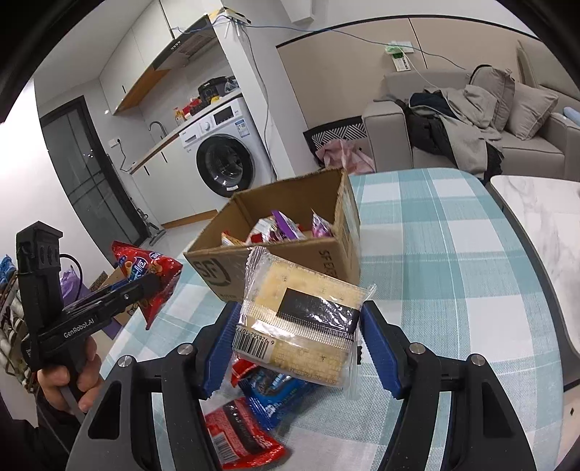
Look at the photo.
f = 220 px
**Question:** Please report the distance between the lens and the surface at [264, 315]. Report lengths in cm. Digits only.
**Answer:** 11.5

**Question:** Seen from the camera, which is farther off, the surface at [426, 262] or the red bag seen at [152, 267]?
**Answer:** surface at [426, 262]

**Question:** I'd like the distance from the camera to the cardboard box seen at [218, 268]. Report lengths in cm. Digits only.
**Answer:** 28.7

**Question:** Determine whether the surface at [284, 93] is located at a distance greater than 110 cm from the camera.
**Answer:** Yes.

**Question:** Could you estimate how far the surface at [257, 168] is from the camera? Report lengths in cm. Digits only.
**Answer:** 170.5

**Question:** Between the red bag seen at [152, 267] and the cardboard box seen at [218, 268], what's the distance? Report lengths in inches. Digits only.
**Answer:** 3.8

